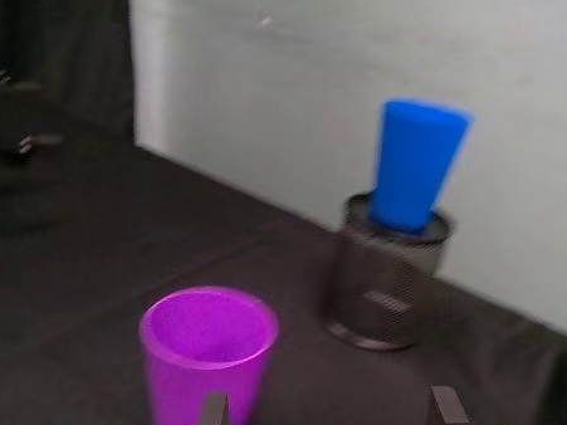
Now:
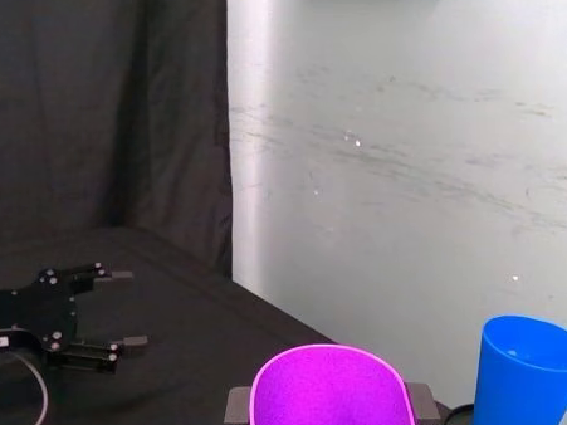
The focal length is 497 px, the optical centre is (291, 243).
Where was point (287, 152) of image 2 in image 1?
[193, 33]
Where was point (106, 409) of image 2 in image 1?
[13, 230]
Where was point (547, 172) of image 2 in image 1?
[440, 45]
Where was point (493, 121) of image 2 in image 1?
out of view
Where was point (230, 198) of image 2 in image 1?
[133, 80]
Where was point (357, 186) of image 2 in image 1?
[264, 67]
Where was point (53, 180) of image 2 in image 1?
out of view
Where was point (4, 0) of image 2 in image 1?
out of view
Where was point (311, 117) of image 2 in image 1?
out of view
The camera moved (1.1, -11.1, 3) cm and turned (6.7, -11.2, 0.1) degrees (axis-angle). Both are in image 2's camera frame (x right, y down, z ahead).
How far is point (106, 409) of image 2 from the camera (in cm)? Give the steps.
Match in image 1: (13, 230)
Lens distortion: small
Without the rotation = (13, 230) rotated by (-6.7, 11.2, -0.1) degrees = (129, 287)
Shift in y = 287 - 409 = -122 px
Pixels from centre = 287 - 243 = 44 px
Depth = (focal length · move down - pixels from centre · move ahead) / shift = (497 · (-11.1) - 44 · 3) / (-122) = (-5516.7 - 132) / (-122) = -5648.7 / (-122) = 46.3 cm
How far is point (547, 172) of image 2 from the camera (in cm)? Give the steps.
Match in image 1: (440, 45)
Lens distortion: small
Without the rotation = (440, 45) rotated by (-6.7, 11.2, -0.1) degrees = (545, 96)
Shift in y = 96 - 172 = -76 px
Pixels from centre = 96 - 243 = -147 px
Depth = (focal length · move down - pixels from centre · move ahead) / shift = (497 · (-11.1) - (-147) · 3) / (-76) = (-5516.7 - (-441)) / (-76) = -5075.7 / (-76) = 66.8 cm
